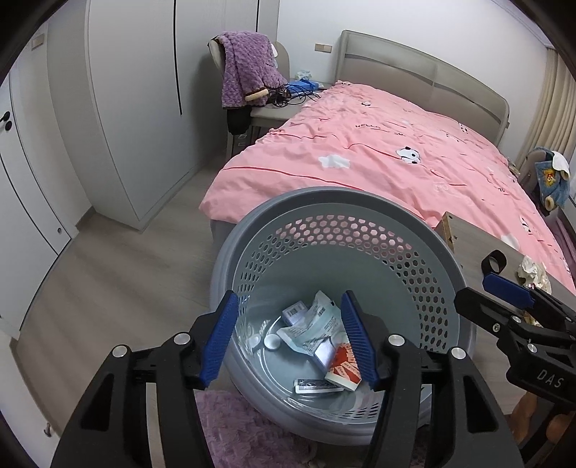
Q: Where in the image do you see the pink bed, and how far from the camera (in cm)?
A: (378, 151), 57.3 centimeters
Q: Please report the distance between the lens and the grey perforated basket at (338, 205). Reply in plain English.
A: Approximately 27.1 centimeters.
